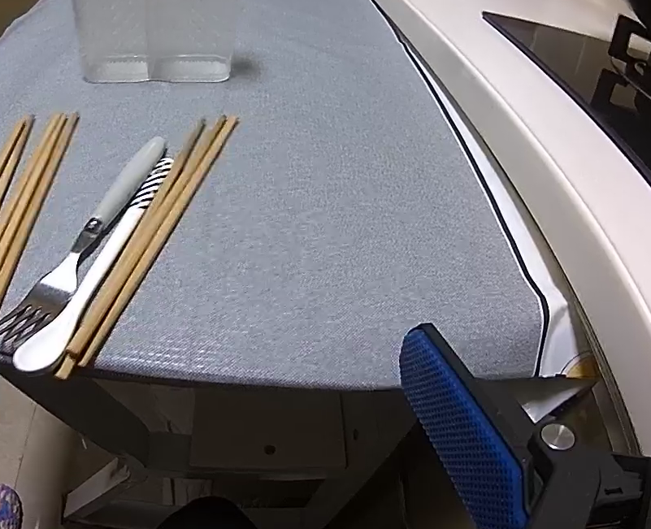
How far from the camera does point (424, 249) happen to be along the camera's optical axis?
0.31m

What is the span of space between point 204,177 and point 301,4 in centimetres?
40.8

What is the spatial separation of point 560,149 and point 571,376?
0.15 metres

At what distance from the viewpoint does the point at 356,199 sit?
0.33 meters

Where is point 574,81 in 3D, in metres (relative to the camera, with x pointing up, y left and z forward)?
(0.159, -0.249, 0.414)

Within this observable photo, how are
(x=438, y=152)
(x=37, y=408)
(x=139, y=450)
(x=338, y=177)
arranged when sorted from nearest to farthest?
1. (x=338, y=177)
2. (x=438, y=152)
3. (x=139, y=450)
4. (x=37, y=408)

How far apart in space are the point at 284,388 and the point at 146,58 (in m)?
0.33

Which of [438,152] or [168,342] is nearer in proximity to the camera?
[168,342]

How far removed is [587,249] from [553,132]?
0.11 m

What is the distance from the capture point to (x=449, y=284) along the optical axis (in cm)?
28.9

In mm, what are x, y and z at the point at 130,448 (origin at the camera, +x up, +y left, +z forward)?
(-203, 196, 481)

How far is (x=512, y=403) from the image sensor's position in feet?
0.30

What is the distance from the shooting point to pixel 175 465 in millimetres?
519

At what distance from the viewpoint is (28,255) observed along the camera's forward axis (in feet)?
0.82

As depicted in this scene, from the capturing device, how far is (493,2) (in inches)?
24.28

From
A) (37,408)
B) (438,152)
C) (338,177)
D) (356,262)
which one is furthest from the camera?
(37,408)

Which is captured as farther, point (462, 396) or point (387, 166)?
point (387, 166)

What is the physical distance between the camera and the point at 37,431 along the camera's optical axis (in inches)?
34.91

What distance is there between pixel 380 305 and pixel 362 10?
496 millimetres

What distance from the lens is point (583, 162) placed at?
0.31 metres

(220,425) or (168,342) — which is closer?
(168,342)

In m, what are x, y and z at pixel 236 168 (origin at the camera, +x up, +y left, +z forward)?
(0.066, 0.061, 0.336)

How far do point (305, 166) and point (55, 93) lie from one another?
0.24m
